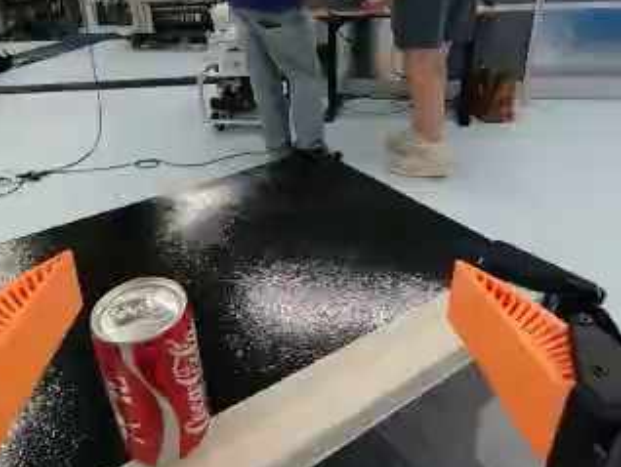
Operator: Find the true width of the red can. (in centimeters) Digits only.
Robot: 5.4
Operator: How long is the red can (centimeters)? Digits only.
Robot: 11.3
